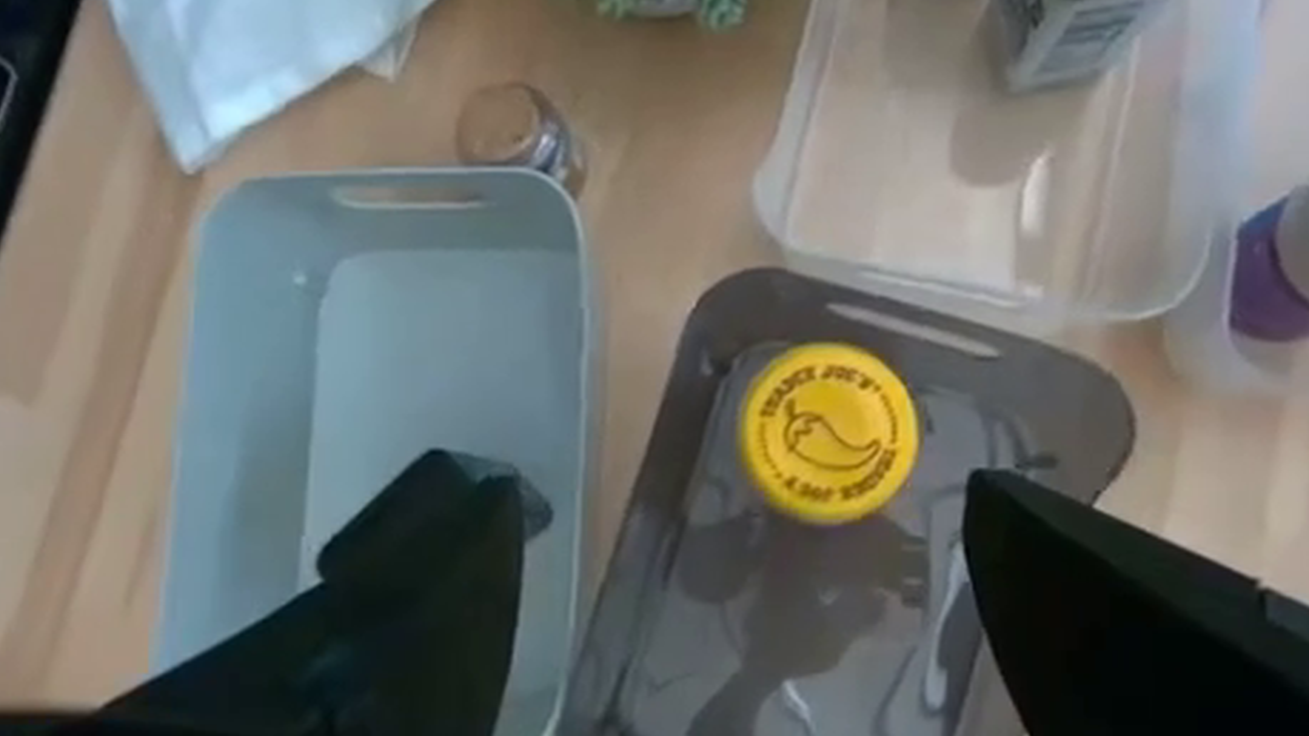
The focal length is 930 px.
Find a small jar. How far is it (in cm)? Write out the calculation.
Location: (514, 132)
Opposite edges: (463, 114), (581, 149)
Size in the image = √((581 − 463)² + (149 − 114)²) = 123 px
Real size ≈ 4.9 cm
Distance = focal length × real size / size in the image = 930 × 4.9 / 123 = 37.0 cm
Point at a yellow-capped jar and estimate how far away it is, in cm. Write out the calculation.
Location: (831, 435)
Opposite edges: (828, 343), (828, 523)
Size in the image = 523 − 343 = 180 px
Real size ≈ 4.9 cm
Distance = focal length × real size / size in the image = 930 × 4.9 / 180 = 25.3 cm
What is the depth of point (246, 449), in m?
0.354
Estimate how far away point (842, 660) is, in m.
0.351
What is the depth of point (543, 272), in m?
0.390
